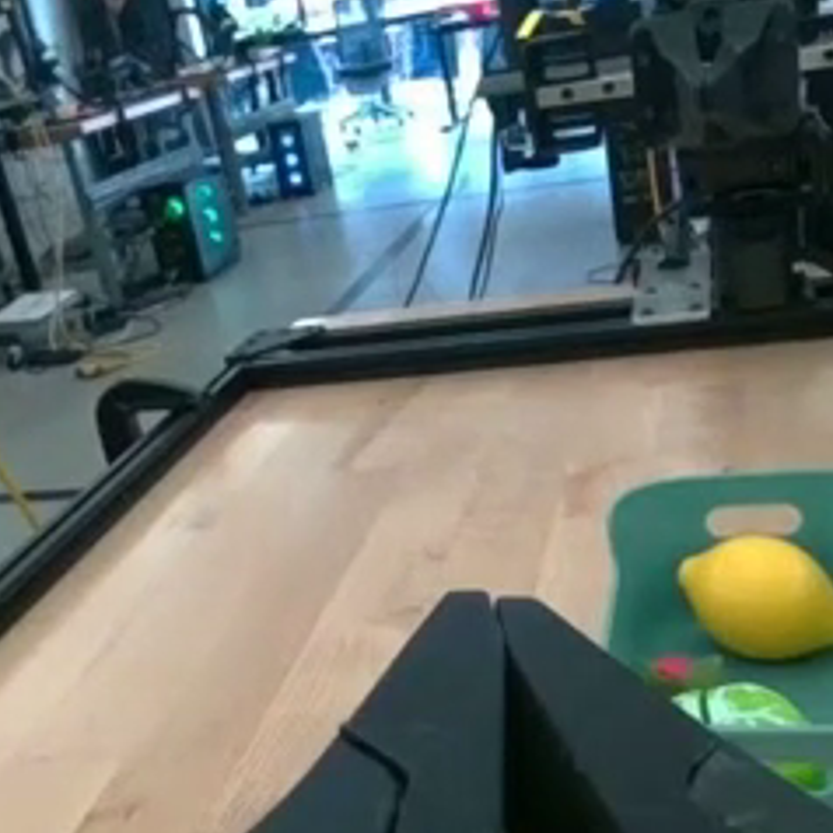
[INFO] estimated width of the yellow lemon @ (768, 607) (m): 0.044
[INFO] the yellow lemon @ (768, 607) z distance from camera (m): 0.388
